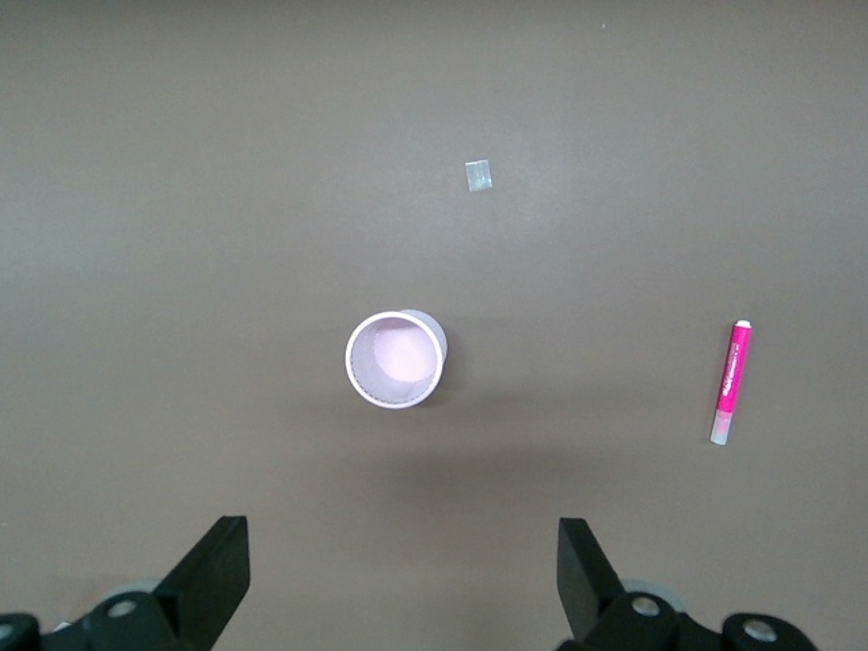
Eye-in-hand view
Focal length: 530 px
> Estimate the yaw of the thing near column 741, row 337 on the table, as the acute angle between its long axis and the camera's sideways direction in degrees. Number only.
82
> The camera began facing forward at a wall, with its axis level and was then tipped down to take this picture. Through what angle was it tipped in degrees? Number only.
82
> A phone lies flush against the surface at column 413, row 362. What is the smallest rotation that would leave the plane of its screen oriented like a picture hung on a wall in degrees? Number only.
87
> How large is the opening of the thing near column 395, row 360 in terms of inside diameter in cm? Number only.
8.1
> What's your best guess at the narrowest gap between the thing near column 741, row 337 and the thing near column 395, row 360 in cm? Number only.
29.1
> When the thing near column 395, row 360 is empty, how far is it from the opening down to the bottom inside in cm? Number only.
9.0
